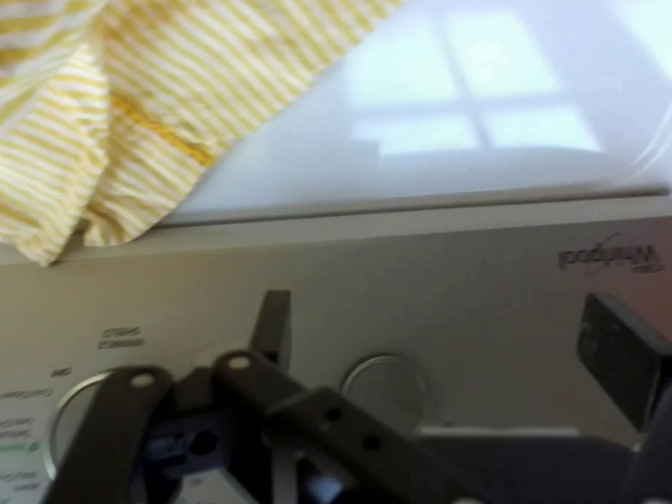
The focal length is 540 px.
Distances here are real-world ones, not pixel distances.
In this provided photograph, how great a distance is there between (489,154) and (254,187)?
141mm

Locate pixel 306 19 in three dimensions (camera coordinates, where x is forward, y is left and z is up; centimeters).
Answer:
(23.9, 1.3, 10.3)

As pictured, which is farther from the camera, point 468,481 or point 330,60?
point 330,60

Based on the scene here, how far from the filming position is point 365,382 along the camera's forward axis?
0.304m

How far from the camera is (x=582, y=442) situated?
0.310 ft

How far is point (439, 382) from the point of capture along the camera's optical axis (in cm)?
31.0

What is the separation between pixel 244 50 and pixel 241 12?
0.64 inches

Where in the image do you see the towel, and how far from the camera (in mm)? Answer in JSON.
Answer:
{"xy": [202, 73], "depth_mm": 251}

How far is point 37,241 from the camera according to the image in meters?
0.306

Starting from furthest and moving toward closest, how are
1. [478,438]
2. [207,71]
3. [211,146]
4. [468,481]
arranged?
1. [211,146]
2. [207,71]
3. [478,438]
4. [468,481]

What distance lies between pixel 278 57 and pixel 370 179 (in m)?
0.104

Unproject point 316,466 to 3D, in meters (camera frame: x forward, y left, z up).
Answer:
(0.087, 0.003, -0.035)

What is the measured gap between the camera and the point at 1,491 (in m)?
0.294

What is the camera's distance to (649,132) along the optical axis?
31.6cm

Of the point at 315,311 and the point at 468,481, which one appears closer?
the point at 468,481

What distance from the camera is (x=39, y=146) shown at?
27.4cm

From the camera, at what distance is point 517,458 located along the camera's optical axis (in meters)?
0.090

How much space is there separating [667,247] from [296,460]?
318 mm
